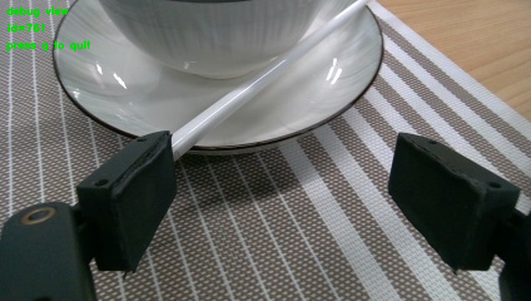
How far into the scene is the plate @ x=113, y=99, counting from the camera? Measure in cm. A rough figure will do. 14
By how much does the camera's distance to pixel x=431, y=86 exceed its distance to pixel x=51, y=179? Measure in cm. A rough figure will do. 5
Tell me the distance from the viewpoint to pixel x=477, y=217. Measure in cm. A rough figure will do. 7
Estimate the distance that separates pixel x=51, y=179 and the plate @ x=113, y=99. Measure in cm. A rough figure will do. 5
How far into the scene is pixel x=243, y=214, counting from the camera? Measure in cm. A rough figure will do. 13
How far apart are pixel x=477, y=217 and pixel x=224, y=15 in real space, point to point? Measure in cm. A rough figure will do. 10
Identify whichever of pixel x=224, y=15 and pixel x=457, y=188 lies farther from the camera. pixel x=224, y=15
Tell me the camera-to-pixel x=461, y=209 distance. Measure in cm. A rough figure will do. 7
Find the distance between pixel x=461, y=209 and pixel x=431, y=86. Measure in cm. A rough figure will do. 14
